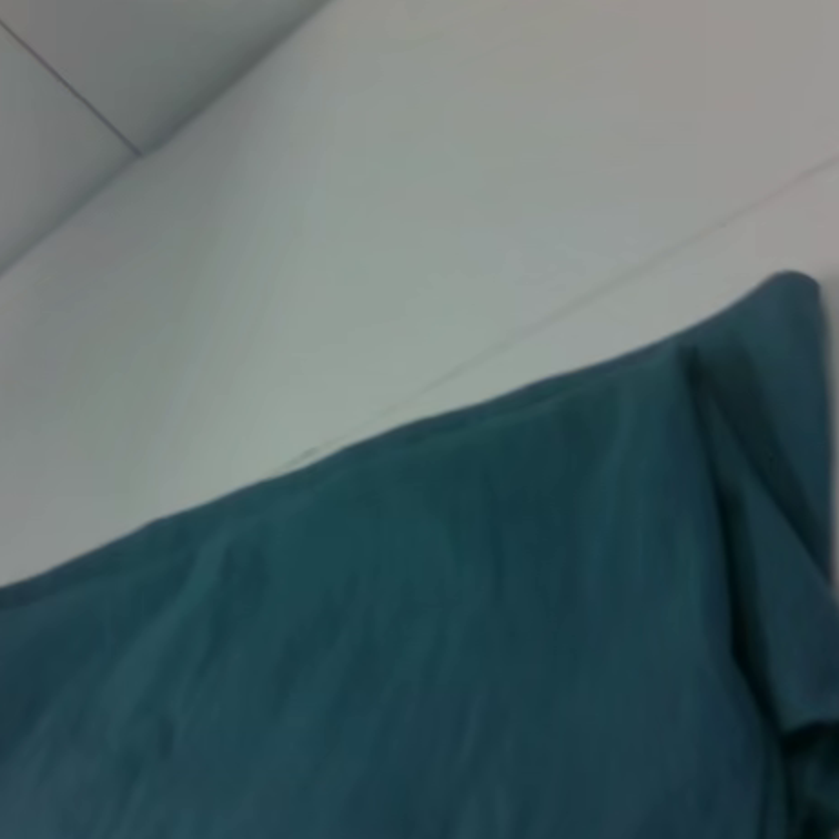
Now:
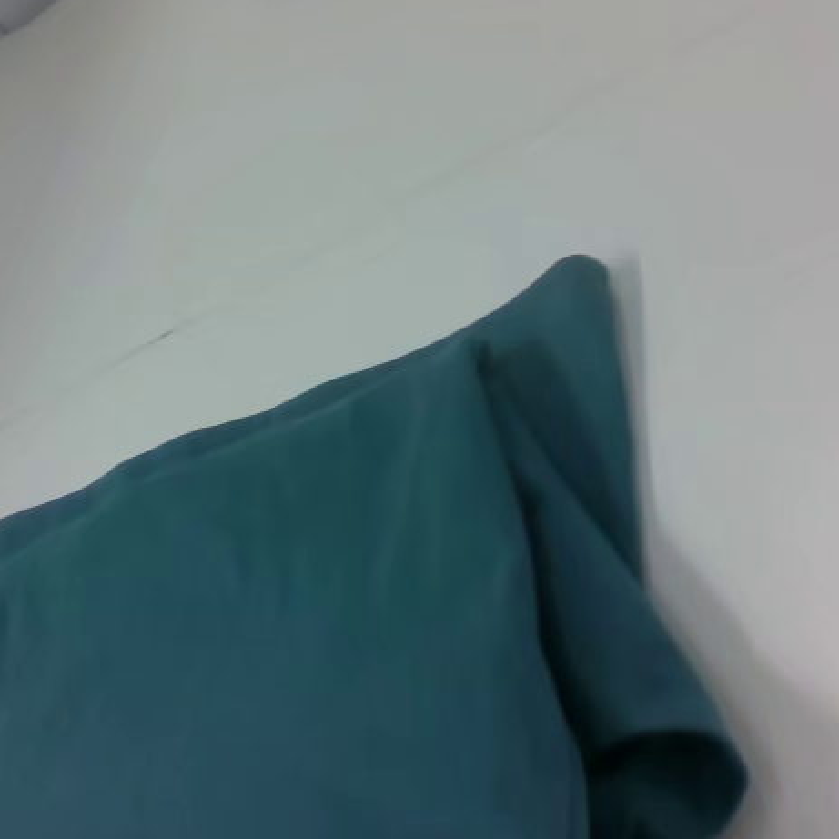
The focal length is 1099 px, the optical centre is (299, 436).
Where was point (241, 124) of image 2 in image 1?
[372, 246]
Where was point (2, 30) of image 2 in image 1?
[137, 153]
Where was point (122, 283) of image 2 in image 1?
[266, 402]
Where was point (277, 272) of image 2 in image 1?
[417, 395]
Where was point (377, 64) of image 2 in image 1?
[504, 188]
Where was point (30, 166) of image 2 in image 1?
[170, 286]
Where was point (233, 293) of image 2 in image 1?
[375, 416]
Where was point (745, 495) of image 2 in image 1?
out of view
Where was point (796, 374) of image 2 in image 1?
out of view
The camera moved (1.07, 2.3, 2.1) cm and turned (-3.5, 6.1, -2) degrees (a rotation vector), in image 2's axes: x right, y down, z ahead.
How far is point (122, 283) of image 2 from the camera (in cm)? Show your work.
Match in image 1: (266, 402)
Lens distortion: small
Without the rotation = (266, 402) rotated by (3.5, -6.1, 2) degrees = (150, 331)
Shift in y = 331 - 283 = 48 px
Pixels from centre = 331 - 436 = -105 px
Depth = (focal length * move down - pixels from centre * move ahead) / shift = (1099 * 2.3 - (-105) * 2.1) / 48 = (2527.7 - (-220.5)) / 48 = 2748.2 / 48 = 57.3 cm
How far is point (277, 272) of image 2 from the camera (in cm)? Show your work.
Match in image 1: (417, 395)
Lens distortion: small
Without the rotation = (417, 395) rotated by (3.5, -6.1, 2) degrees = (302, 330)
Shift in y = 330 - 272 = 58 px
Pixels from centre = 330 - 436 = -106 px
Depth = (focal length * move down - pixels from centre * move ahead) / shift = (1099 * 2.3 - (-106) * 2.1) / 58 = (2527.7 - (-222.6)) / 58 = 2750.3 / 58 = 47.4 cm
